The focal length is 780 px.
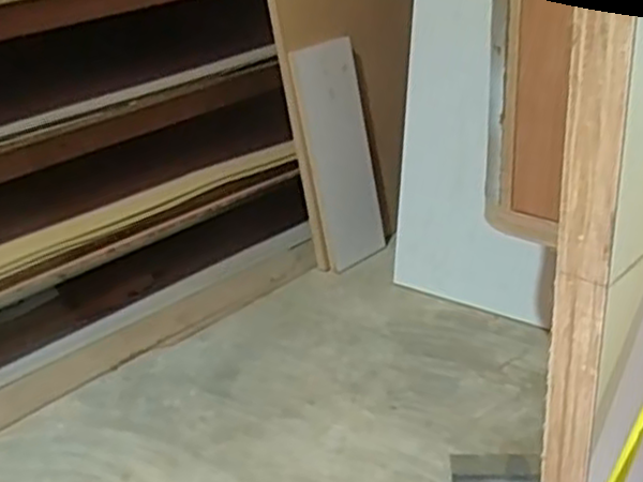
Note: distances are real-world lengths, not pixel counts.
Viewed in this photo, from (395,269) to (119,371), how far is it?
56.4cm

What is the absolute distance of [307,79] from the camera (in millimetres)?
1551

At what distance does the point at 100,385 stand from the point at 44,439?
0.143 metres

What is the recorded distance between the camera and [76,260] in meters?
1.431

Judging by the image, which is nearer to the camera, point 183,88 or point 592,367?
point 592,367

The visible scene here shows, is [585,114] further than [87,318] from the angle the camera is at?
No

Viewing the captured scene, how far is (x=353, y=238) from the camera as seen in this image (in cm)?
167.2

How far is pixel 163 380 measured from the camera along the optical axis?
4.377ft

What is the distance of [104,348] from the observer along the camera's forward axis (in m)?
1.412

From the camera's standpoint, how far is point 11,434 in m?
1.236

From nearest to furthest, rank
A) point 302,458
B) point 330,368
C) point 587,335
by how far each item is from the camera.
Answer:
point 587,335, point 302,458, point 330,368

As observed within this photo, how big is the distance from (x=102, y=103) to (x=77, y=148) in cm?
9.1

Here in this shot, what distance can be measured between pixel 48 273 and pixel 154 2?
1.741ft

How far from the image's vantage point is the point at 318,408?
49.30 inches

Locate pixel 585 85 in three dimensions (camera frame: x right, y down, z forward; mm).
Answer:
(83, -49, 243)

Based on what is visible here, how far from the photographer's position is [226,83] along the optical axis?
4.958ft

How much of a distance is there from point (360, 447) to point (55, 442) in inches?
18.48

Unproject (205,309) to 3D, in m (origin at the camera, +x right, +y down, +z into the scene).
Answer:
(-0.224, 0.131, 1.505)

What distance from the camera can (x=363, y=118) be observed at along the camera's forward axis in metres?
1.636

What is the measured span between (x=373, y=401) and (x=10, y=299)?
658 millimetres

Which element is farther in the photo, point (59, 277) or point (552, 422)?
point (59, 277)

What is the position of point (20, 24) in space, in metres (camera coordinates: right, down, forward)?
(-0.498, -0.360, 1.299)

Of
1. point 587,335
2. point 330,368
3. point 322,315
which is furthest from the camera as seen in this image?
point 322,315
